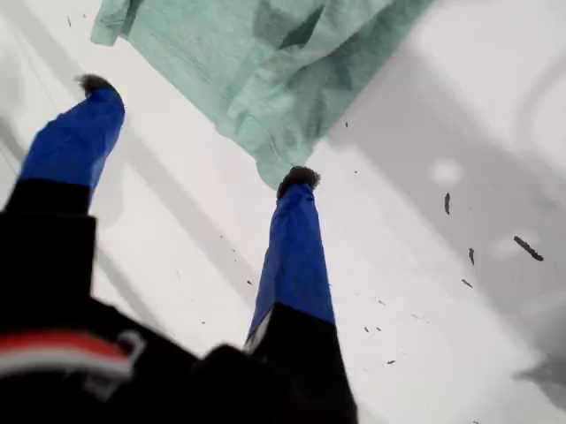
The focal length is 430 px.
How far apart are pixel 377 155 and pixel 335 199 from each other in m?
0.039

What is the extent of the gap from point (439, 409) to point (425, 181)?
0.149 meters

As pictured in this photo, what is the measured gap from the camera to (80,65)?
333mm

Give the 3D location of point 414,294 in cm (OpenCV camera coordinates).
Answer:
(7.5, 4.6, 24.4)

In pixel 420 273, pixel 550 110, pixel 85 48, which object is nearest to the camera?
pixel 550 110

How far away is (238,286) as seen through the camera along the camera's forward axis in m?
0.332

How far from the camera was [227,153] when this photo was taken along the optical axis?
284 mm

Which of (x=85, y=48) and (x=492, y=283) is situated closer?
(x=492, y=283)

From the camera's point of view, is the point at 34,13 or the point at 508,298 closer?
the point at 508,298

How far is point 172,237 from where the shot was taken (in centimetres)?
35.4

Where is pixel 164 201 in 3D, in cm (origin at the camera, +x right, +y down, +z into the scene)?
(-9.1, -0.8, 34.1)

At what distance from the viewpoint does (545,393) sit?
0.731 feet

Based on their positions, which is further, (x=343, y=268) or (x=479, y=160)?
(x=343, y=268)

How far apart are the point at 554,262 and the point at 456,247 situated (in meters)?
0.041

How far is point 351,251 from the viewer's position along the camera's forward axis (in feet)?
0.843

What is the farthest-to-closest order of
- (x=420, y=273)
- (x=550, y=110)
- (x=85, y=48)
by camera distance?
(x=85, y=48) > (x=420, y=273) > (x=550, y=110)

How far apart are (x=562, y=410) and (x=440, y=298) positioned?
0.079m

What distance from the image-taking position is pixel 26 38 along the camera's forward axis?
359 mm

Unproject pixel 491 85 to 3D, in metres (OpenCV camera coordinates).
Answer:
(0.087, -0.053, 0.181)

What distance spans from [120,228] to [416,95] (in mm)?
288

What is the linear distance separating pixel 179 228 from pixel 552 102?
259 millimetres

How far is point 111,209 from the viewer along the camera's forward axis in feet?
1.267

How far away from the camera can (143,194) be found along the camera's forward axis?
0.352 metres
